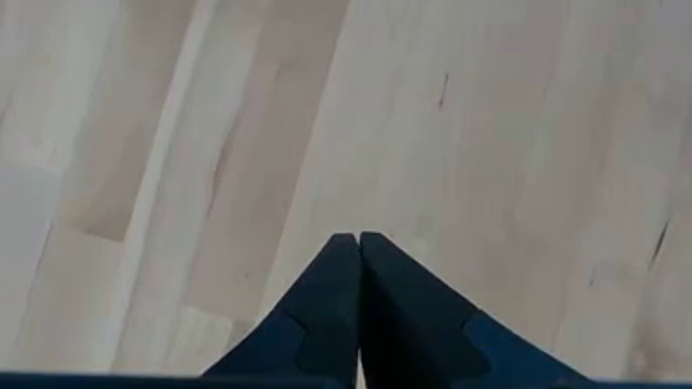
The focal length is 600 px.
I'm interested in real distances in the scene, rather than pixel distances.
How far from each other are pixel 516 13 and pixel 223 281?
0.842 ft

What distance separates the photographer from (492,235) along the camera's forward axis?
39.2 cm

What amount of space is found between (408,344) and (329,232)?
30.7 cm

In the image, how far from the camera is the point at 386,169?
0.383 m

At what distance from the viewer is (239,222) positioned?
1.223 ft

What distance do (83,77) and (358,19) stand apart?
18.0 centimetres

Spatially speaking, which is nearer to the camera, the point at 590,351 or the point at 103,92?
the point at 103,92

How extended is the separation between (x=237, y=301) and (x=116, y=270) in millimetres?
78

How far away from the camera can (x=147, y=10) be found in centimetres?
36.2

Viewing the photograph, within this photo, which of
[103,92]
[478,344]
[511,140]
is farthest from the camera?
[511,140]

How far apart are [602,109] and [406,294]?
362 mm

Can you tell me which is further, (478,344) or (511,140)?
(511,140)

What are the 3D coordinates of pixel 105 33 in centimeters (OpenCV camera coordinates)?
(-15.3, -10.2, 35.9)

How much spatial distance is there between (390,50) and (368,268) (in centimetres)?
30.9

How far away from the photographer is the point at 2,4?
351 mm

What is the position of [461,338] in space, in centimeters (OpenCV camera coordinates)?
(1.3, 1.6, 6.9)

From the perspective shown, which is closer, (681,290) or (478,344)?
(478,344)

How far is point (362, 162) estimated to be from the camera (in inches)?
15.00

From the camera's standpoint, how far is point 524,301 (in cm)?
39.5

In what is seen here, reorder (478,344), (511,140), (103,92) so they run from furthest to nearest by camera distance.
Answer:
(511,140) → (103,92) → (478,344)

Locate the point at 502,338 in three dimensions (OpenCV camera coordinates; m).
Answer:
(0.017, 0.016, 0.070)

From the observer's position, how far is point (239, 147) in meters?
0.372

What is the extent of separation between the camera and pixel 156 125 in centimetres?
36.5
